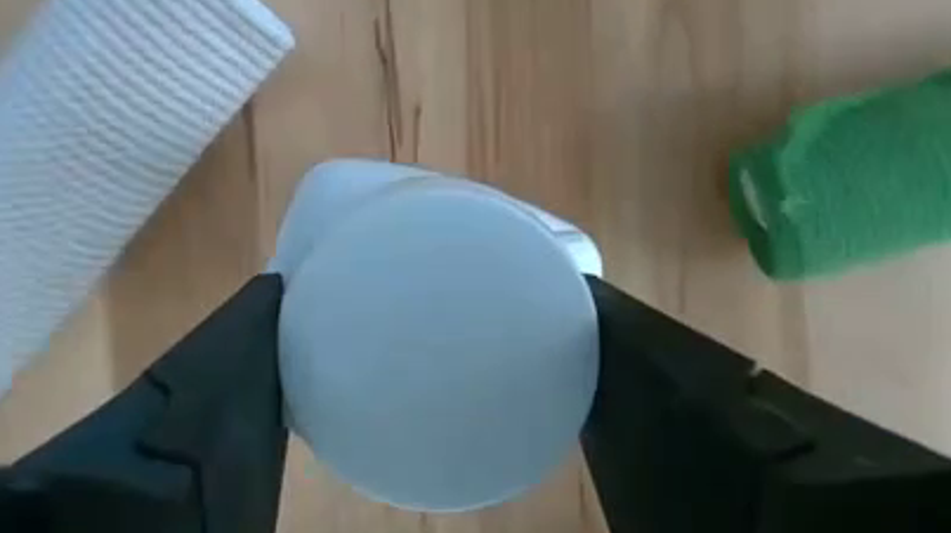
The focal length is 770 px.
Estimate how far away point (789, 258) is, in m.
0.17
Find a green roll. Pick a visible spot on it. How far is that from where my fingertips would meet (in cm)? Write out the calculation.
Where the fingertips would meet: pixel (440, 305), depth ≈ 10.9 cm
Green roll: pixel (909, 163), depth ≈ 15.9 cm
Forward = object depth − fingertip depth = 15.9 − 10.9 = 5.0 cm
Right of the fingertips ≈ 10.3 cm
Down from the fingertips ≈ -2.1 cm
Distance = √(forward² + right² + down²) = √(5.0² + 10.3² + (-2.1)²) = 11.6 cm
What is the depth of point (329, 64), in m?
0.20
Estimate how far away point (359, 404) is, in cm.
8.6
